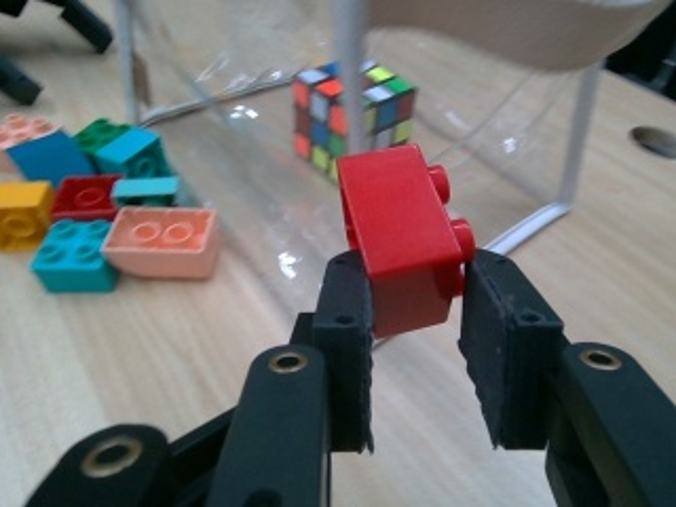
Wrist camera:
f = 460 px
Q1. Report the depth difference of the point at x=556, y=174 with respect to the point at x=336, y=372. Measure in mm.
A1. 249

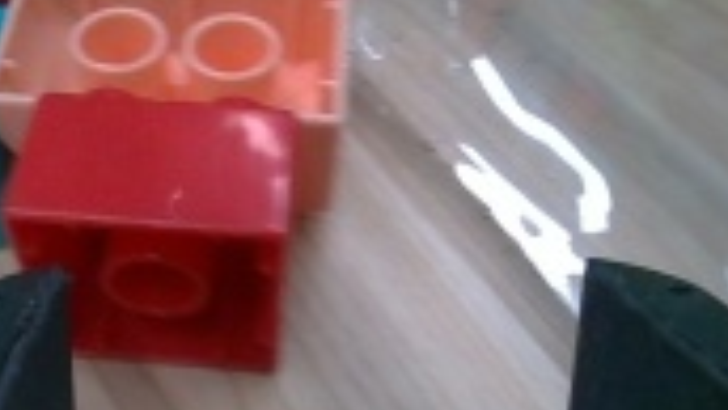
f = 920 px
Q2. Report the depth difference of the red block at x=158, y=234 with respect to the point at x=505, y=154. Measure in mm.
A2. -46

